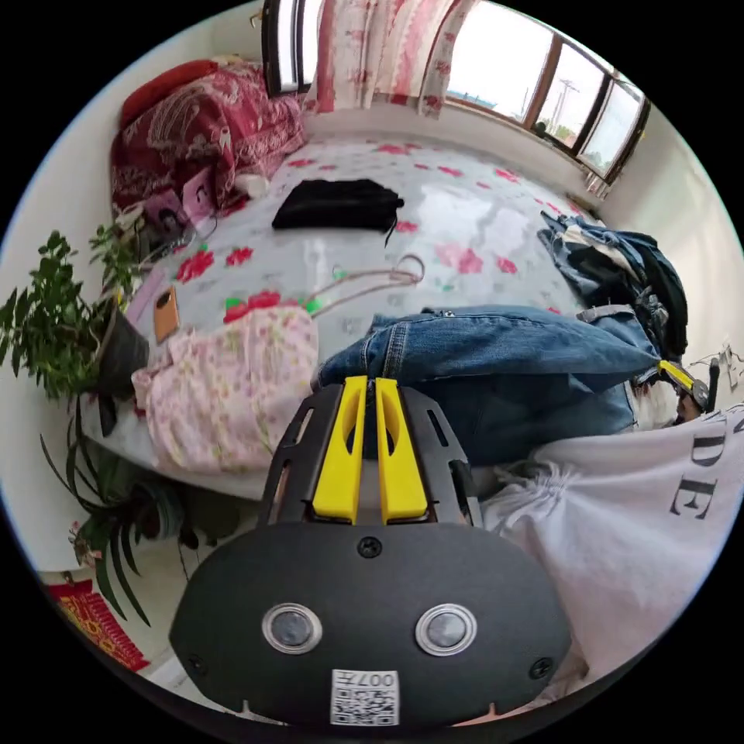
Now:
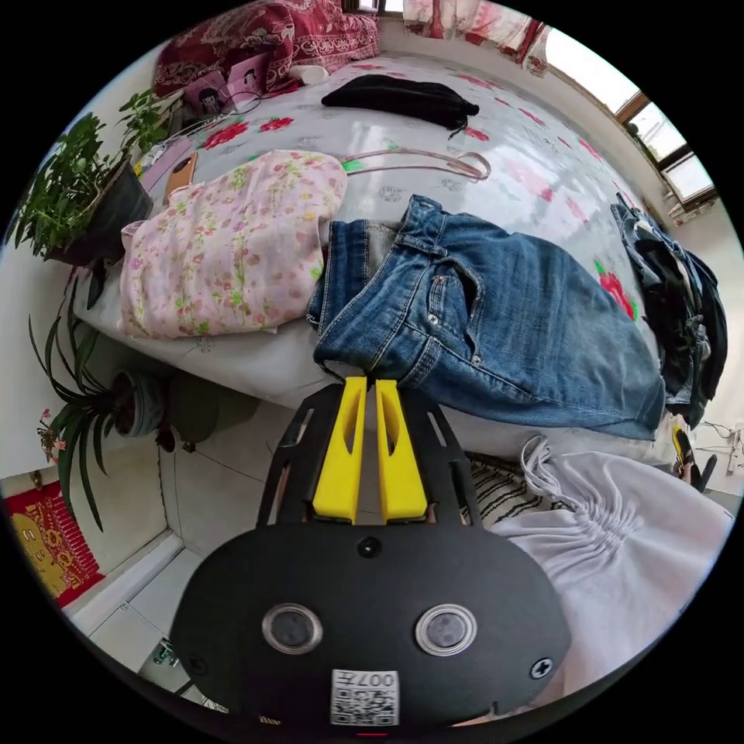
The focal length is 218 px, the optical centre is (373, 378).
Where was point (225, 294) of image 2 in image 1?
[255, 444]
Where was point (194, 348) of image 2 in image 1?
[230, 478]
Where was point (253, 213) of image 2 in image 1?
[257, 380]
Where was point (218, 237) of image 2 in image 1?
[236, 400]
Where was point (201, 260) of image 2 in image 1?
[228, 420]
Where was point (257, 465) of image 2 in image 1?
hidden
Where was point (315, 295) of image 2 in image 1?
hidden
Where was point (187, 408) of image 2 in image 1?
[209, 510]
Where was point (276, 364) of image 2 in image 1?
hidden
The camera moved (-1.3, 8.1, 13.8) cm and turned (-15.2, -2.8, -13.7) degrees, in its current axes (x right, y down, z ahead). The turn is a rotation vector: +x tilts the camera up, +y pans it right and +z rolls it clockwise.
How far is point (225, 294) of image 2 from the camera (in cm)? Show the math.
Match in image 1: (255, 444)
Lens distortion: too large to triangulate
Depth by eye ≈ 23.0 cm
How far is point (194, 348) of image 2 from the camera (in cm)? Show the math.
Match in image 1: (230, 478)
Lens distortion: too large to triangulate
Depth by eye ≈ 28.3 cm
